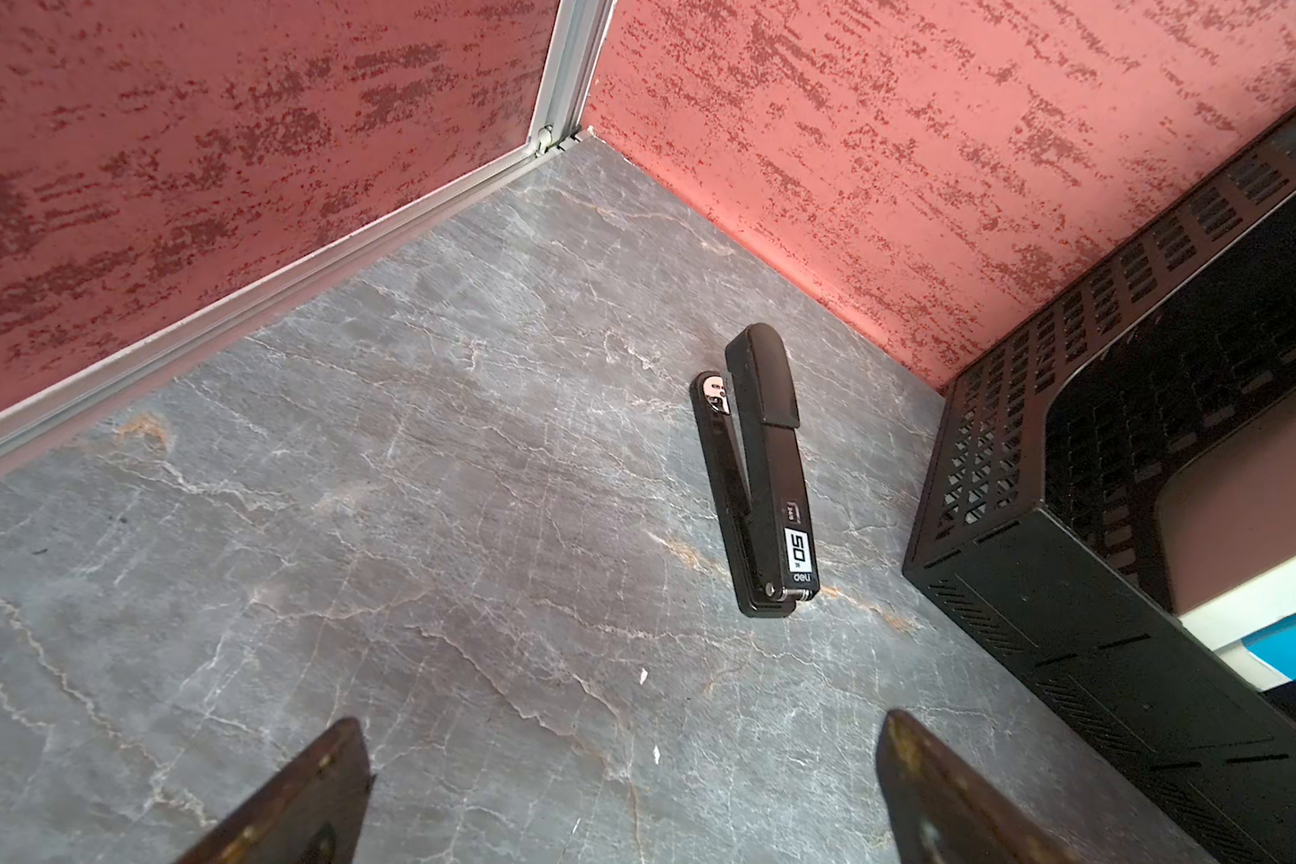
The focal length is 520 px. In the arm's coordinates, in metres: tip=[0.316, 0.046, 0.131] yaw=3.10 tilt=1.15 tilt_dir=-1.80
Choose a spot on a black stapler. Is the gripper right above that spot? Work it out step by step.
Black stapler: at (767, 470)
Where the gripper would land: (490, 796)
Error right in the picture ≈ 0.113 m
Error up in the picture ≈ 0.132 m
Picture right, in the arm's axes = (cos(yaw), sin(yaw)) = (cos(3.10), sin(3.10)) = (-0.999, 0.042)
Picture up, in the arm's axes = (-sin(yaw), cos(yaw)) = (-0.042, -0.999)
Move = error right × picture right + error up × picture up = 0.113 × (-0.999, 0.042) + 0.132 × (-0.042, -0.999) = (-0.118, -0.127) m
Goal = tip + move = (0.316, 0.046) + (-0.118, -0.127) = (0.198, -0.081) m
Length of the move = √((-0.118)² + (-0.127)²) = 0.173 m
Lined up (within 0.02 m)? 0.173 ≥ 0.02, so no
